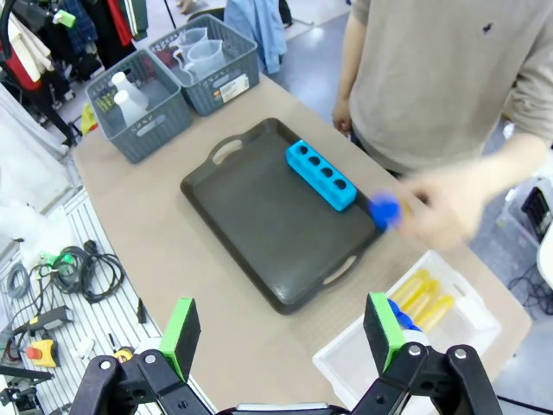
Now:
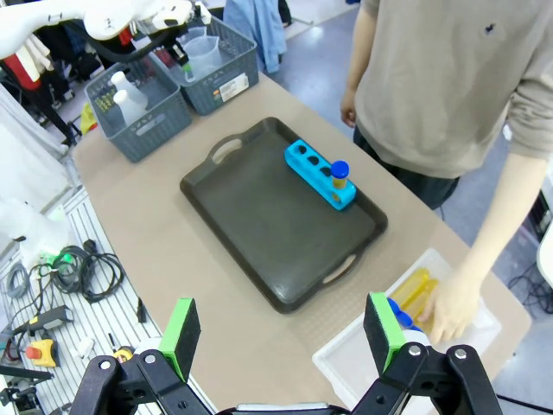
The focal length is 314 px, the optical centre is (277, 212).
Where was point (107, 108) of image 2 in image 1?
[108, 108]
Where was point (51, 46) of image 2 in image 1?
[51, 46]
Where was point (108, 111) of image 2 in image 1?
[108, 112]
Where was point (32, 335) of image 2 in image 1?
[32, 335]
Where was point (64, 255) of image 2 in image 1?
[64, 255]
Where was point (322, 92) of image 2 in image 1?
[323, 92]
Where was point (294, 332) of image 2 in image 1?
[294, 333]
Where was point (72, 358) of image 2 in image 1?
[72, 358]
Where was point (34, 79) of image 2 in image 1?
[34, 80]
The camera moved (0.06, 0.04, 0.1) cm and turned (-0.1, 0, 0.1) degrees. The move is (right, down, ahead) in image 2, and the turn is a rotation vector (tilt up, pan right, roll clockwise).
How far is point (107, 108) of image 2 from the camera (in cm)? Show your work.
In image 1: (108, 108)
Lens distortion: too large to triangulate
Depth by eye ≈ 86.9 cm
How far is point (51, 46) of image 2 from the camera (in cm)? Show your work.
In image 1: (51, 46)
Lens distortion: too large to triangulate
Depth by eye ≈ 127.1 cm
